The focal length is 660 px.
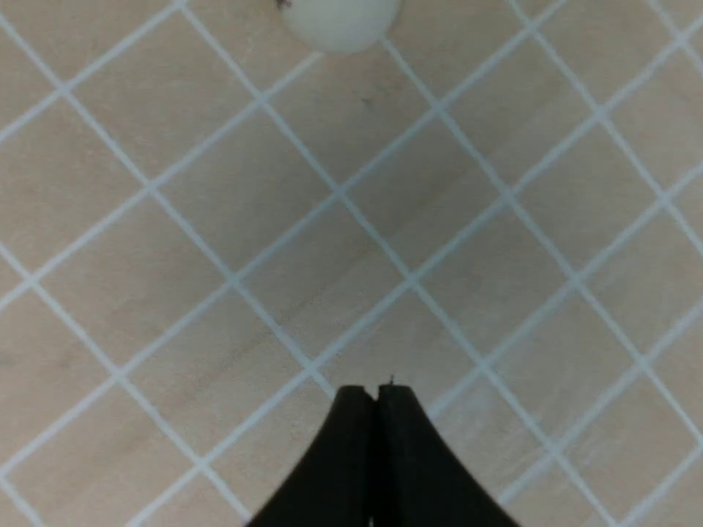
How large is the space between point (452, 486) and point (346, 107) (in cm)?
16.8

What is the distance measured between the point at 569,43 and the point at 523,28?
0.060ft

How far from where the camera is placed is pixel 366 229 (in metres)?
0.227

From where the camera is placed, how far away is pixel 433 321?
0.755 ft

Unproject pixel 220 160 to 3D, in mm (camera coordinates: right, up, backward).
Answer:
(-43, 34, -219)

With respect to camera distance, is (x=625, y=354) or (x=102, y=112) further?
(x=625, y=354)

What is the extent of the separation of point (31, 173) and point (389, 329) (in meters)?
0.124

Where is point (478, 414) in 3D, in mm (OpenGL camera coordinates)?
(45, -53, -232)

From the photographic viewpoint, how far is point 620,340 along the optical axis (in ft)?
0.798

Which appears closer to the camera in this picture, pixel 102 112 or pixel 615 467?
pixel 102 112

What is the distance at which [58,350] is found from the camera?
20.8 centimetres

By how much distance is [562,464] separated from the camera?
237mm

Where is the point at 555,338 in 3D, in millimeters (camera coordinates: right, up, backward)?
(74, -27, -238)

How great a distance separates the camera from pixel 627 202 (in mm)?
246

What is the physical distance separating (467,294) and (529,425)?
0.171 feet

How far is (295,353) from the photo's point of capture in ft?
0.724

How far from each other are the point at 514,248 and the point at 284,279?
83mm

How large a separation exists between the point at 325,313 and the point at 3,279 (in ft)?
0.329

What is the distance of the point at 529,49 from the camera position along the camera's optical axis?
24.1 centimetres

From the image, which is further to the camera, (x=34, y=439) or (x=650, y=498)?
(x=650, y=498)

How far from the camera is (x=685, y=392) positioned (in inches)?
9.74
